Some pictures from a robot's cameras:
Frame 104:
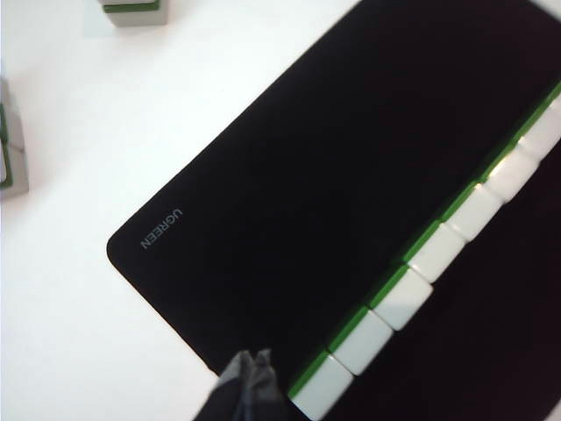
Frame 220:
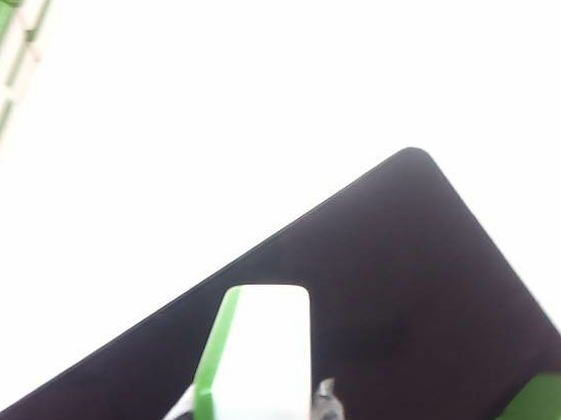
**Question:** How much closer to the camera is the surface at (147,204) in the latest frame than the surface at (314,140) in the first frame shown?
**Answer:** 0.046 m.

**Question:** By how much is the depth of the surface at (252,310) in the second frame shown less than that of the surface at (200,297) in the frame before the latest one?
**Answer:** 0.154 m.

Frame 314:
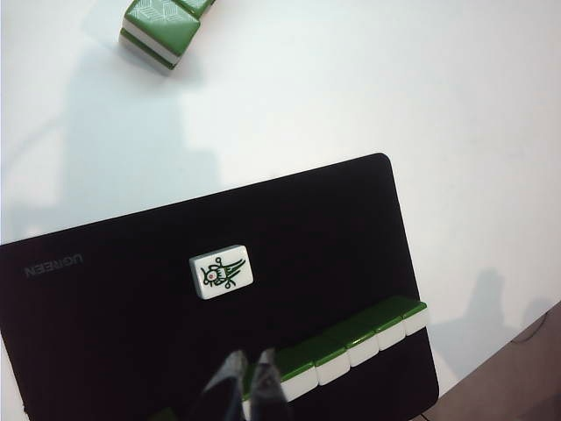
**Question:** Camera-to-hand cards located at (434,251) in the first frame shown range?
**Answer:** 0.227 m.

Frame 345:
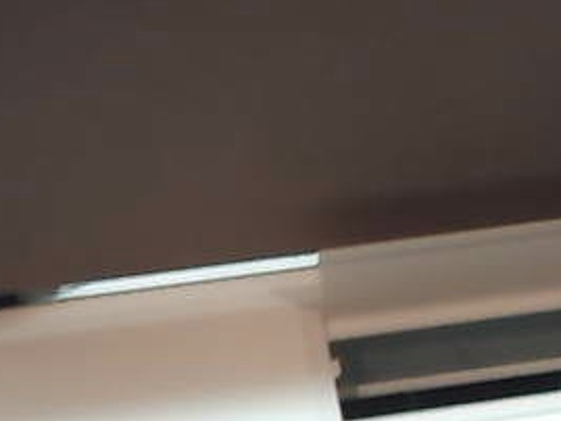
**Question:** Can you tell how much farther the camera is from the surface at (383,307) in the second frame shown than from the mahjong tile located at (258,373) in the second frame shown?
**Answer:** 0.151 m.

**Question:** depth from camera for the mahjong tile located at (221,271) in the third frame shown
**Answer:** 0.315 m.

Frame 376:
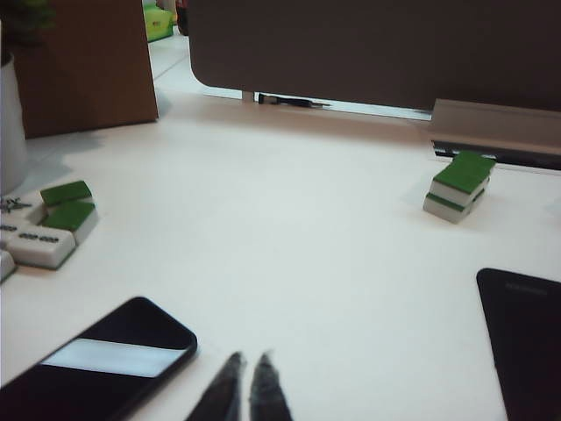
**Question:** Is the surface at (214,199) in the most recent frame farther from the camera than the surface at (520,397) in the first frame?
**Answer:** Yes.

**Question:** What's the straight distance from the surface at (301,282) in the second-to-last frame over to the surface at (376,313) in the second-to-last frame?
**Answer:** 0.062 m.

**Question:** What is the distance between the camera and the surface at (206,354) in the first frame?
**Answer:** 0.264 m.

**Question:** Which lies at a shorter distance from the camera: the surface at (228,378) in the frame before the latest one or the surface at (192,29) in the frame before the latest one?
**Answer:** The surface at (192,29) in the frame before the latest one.

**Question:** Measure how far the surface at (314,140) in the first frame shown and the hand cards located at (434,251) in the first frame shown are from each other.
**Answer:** 0.117 m.

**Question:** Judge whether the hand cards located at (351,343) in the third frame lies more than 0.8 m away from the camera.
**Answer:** No.

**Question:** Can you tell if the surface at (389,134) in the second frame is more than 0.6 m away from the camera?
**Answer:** No.

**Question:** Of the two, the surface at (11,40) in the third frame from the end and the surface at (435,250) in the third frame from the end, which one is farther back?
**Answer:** The surface at (435,250) in the third frame from the end.

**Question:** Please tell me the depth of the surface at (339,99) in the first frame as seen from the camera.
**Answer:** 0.297 m.

